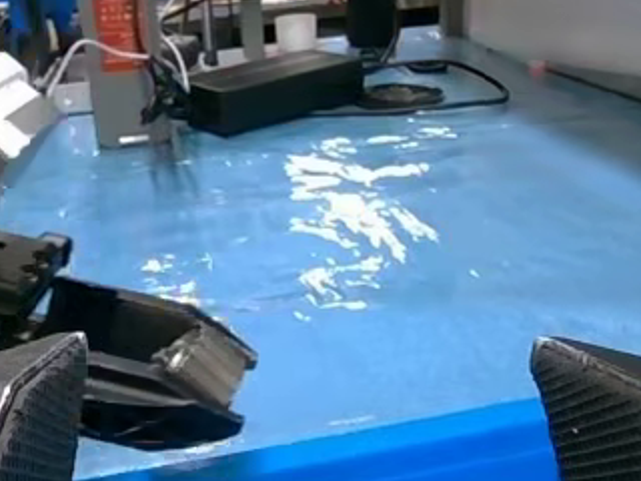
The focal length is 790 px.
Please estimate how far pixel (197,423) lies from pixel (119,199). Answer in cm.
around 45.8 cm

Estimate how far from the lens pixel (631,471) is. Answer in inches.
around 3.3 in

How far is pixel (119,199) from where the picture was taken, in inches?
around 26.3 in

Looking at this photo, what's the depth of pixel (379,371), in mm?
around 401 mm

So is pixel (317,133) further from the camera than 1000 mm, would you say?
no

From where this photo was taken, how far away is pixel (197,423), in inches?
around 9.4 in

